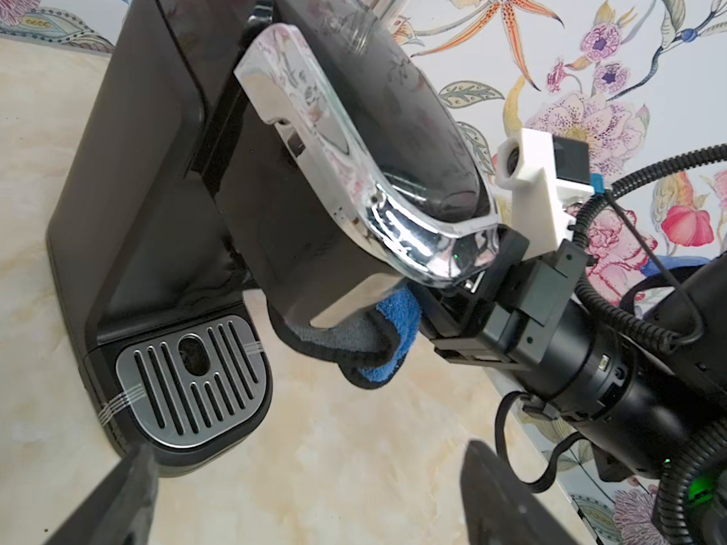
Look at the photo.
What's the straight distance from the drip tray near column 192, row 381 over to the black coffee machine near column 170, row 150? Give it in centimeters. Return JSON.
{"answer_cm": 15.9}
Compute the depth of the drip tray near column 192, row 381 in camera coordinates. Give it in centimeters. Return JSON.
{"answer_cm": 27.0}
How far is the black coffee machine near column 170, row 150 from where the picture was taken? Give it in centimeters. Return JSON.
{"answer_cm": 15.9}
